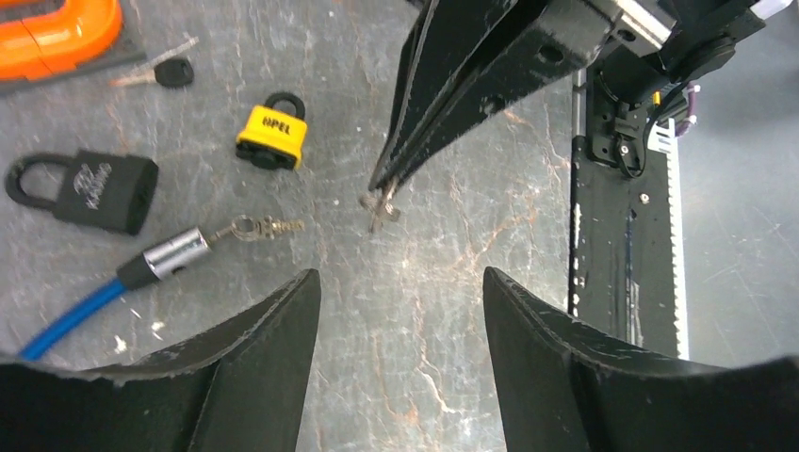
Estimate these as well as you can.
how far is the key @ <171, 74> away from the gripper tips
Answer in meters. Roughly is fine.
0.30 m.
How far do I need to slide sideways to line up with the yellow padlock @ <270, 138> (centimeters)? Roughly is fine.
Left 10 cm.
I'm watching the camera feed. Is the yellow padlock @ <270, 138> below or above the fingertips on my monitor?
Above.
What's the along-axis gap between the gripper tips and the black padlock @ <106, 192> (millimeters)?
115 mm.
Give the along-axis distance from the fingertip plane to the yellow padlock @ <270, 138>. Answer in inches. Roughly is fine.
7 in.
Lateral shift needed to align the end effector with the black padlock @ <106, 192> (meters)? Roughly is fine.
Left 0.20 m.
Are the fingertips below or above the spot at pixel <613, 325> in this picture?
Above.
